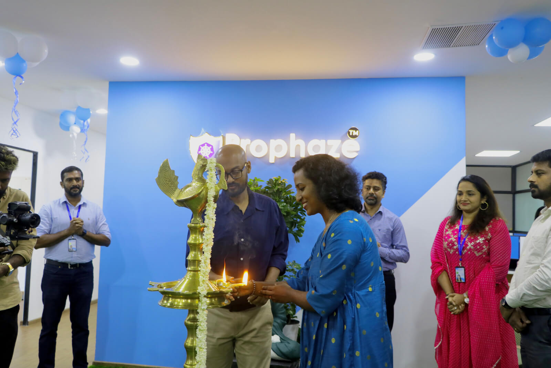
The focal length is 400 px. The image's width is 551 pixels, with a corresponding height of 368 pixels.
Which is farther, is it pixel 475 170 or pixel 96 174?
pixel 475 170

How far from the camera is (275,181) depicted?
405 cm

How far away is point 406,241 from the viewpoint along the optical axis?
3.95 meters

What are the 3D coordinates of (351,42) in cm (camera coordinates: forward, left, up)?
(363, -68, 128)

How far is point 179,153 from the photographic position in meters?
4.68

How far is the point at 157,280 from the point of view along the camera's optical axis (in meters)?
4.57

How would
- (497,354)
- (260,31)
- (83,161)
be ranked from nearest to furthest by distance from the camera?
(497,354) < (260,31) < (83,161)

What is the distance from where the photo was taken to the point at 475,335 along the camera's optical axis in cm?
295

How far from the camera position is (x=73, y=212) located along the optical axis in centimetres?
418

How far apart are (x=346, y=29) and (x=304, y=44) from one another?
0.45 metres

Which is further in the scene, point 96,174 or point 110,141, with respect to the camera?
point 96,174

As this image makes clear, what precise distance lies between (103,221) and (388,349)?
3.56m

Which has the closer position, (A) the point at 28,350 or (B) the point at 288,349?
(B) the point at 288,349

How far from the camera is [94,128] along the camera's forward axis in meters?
7.39

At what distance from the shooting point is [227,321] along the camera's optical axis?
2.27m

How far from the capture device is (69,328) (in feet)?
18.3

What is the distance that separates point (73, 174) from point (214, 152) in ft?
7.21

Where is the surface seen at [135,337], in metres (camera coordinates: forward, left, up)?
(4.52, 1.58, -1.73)

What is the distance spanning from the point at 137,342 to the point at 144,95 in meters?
2.85

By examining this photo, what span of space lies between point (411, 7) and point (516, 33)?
0.85 metres

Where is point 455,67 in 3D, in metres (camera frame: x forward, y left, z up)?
(4.15, -1.86, 1.20)

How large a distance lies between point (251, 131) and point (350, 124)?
112 centimetres

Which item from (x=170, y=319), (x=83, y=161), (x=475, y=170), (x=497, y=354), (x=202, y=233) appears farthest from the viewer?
(x=475, y=170)
